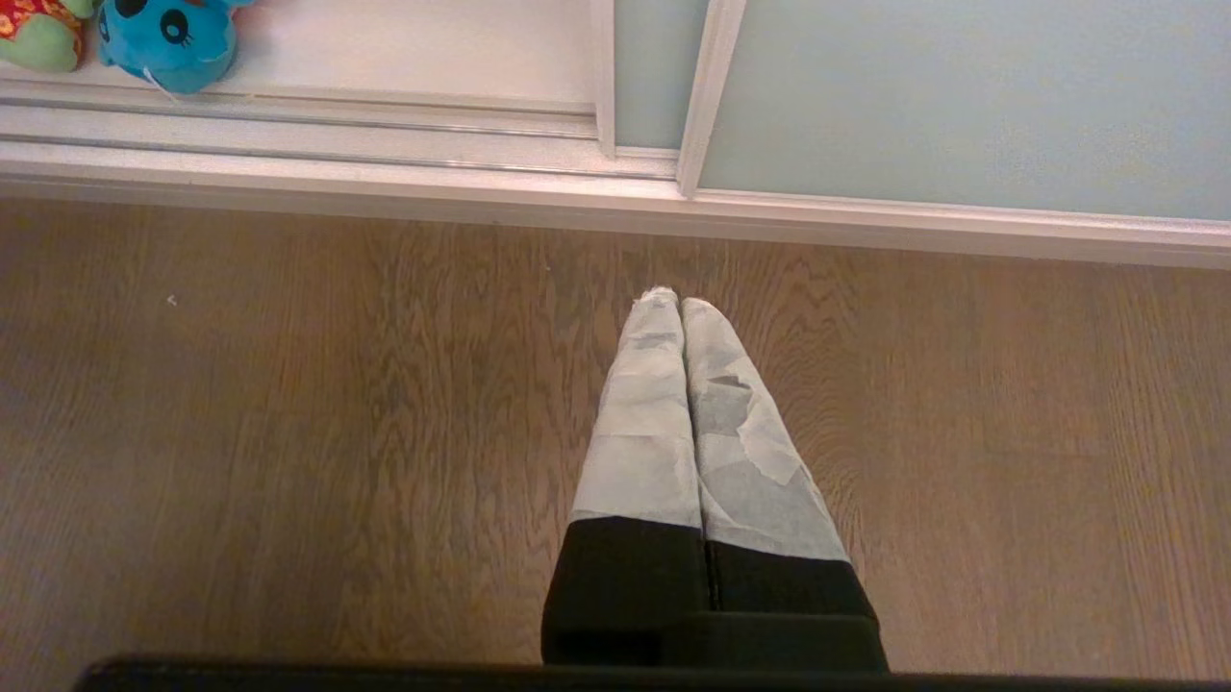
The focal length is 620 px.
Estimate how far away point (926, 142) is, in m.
0.542
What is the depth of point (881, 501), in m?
0.679
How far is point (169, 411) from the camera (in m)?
0.654
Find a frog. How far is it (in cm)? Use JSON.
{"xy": [40, 39], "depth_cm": 59.8}
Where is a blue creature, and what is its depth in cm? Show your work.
Pixel: (168, 37)
Edge pixels: (101, 46), (235, 46)
Apparent span = 235 - 101 = 134 px
Real span ≈ 12.0 cm
Depth = focal length · real span / apparent span = 620 · 12.0 / 134 = 55.5 cm
